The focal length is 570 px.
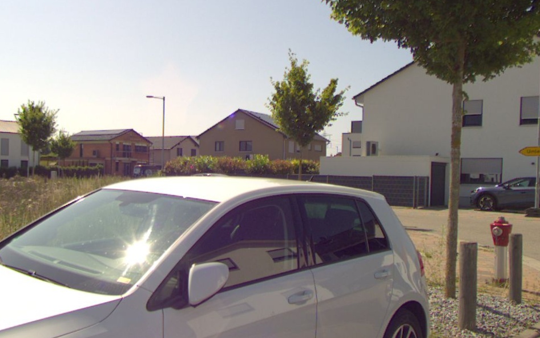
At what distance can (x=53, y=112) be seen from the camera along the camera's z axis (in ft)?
110

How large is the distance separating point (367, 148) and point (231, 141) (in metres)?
41.6

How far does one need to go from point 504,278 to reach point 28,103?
31.5 metres

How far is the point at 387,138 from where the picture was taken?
110 feet

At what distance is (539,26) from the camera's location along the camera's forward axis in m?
6.60

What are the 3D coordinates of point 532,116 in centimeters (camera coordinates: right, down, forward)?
(1230, -237, 2970)

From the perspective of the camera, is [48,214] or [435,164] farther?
[435,164]

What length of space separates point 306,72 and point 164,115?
61.5 feet

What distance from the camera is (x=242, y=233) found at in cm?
472

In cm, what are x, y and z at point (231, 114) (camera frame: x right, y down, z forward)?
(-525, -683, 7442)

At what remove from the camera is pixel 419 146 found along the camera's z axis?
32.6 metres

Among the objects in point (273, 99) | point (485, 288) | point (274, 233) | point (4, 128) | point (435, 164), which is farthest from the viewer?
point (4, 128)

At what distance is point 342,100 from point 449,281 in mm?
14229

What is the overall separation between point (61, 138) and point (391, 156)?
44698 millimetres

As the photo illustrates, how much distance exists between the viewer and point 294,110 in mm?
21057

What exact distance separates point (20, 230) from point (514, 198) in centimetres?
2606

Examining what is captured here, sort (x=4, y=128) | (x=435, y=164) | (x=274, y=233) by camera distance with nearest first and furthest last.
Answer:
(x=274, y=233)
(x=435, y=164)
(x=4, y=128)

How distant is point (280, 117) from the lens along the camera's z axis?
844 inches

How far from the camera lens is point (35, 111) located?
33113mm

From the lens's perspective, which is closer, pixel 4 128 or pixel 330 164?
pixel 330 164

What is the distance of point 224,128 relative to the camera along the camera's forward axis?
75.0 meters

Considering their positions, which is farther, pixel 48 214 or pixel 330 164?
pixel 330 164

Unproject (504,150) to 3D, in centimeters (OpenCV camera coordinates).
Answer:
(1128, -85, 3028)
